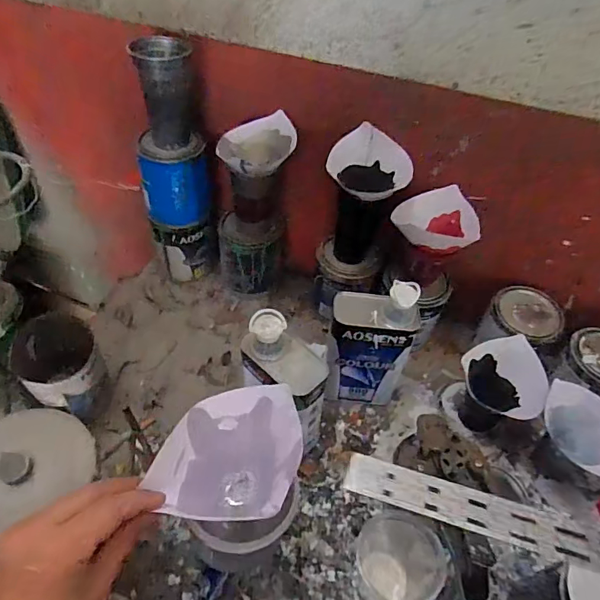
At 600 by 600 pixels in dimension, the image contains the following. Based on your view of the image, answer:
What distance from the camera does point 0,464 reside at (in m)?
0.335

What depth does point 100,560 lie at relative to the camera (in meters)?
0.286

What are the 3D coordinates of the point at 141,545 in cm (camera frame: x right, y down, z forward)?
(-19.2, 29.6, 56.0)

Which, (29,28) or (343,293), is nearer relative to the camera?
(343,293)

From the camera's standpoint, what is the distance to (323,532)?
0.588 metres

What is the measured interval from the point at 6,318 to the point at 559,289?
1.105 metres

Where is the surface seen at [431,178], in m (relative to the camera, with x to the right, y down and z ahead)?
(0.190, -0.175, 0.669)

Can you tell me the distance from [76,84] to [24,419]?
29.91 inches

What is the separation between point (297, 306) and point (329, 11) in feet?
1.525

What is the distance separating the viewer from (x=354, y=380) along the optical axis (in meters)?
0.686

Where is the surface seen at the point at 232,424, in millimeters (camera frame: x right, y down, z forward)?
(-59, 110, 410)

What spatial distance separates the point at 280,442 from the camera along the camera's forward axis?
392 millimetres

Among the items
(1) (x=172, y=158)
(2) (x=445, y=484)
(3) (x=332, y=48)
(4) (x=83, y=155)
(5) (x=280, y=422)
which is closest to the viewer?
(2) (x=445, y=484)

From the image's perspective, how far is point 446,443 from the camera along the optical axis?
1.619 ft

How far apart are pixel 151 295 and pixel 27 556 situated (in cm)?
60.8

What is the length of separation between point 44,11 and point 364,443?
2.841ft

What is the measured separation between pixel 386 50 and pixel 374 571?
63.4 cm

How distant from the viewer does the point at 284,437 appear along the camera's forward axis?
1.284ft

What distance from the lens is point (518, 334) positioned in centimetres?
66.3

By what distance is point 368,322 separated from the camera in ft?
2.001

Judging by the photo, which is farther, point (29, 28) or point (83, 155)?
point (83, 155)

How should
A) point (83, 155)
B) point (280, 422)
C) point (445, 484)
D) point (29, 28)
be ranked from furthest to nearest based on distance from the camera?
point (83, 155)
point (29, 28)
point (280, 422)
point (445, 484)
